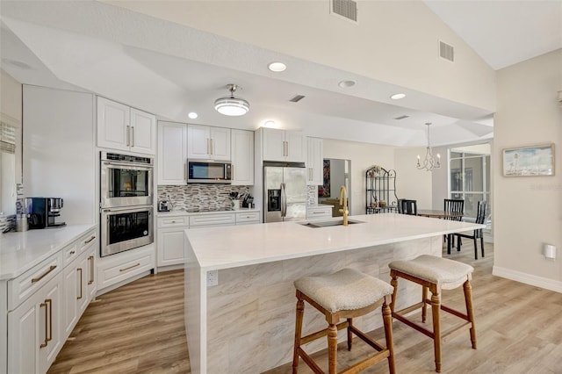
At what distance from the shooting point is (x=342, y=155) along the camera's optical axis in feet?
20.2

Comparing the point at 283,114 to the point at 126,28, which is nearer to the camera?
the point at 126,28

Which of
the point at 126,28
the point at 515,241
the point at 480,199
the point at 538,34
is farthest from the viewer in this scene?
the point at 480,199

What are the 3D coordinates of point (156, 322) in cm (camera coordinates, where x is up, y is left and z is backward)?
(-131, 120, -241)

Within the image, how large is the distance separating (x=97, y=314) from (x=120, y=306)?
0.22 m

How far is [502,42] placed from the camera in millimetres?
3098

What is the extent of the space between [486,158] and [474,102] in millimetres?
3412

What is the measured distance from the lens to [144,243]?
3.48m

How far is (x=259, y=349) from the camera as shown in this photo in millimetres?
1771

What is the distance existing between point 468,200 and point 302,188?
4.42m

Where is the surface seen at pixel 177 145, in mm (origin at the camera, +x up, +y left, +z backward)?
(688, 1701, -4094)

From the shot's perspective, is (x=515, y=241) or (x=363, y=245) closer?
(x=363, y=245)

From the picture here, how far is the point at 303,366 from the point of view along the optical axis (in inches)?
72.4

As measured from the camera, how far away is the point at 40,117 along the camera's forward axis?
2.59 metres

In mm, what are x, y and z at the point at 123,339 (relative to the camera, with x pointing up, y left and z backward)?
(-1318, 1364, -2148)

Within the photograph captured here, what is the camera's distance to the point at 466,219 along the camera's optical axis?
614 centimetres

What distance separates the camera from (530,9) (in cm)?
264

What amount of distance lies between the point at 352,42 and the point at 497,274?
383 centimetres

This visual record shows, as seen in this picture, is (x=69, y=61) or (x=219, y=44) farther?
(x=69, y=61)

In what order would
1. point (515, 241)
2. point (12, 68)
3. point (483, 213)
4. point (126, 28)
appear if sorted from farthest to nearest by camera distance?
point (483, 213) > point (515, 241) > point (12, 68) > point (126, 28)

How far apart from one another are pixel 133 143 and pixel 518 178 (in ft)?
17.2

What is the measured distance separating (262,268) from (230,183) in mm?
2846

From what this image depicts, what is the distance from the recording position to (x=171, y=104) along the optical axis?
3.66m
